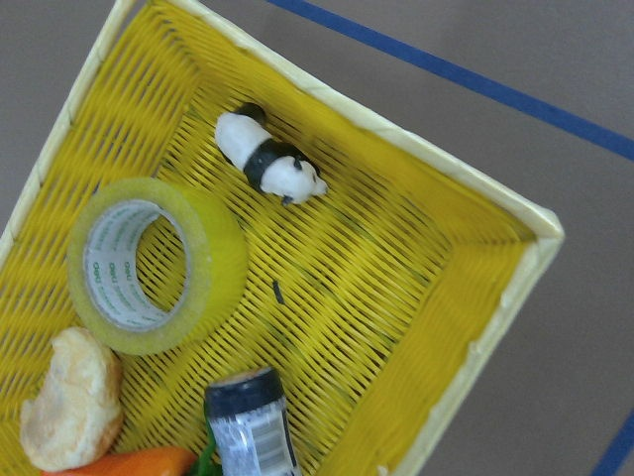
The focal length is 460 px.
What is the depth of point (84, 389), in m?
0.31
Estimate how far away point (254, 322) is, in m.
0.32
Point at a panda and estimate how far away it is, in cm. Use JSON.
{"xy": [275, 168], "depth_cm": 26.8}
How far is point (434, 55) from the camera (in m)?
0.29
